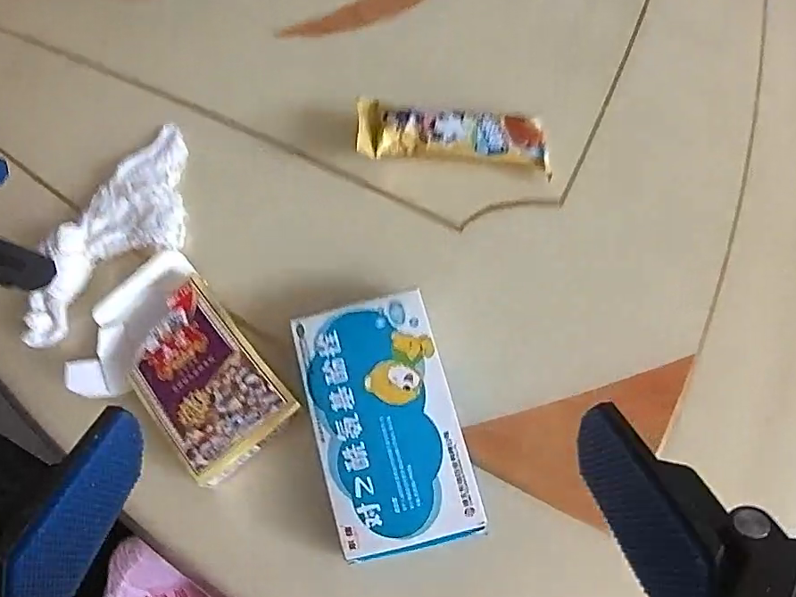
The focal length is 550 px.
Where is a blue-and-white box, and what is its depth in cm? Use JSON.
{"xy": [402, 485], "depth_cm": 21.1}
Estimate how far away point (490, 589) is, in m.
0.205
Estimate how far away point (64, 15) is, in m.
0.440
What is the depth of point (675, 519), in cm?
7.4
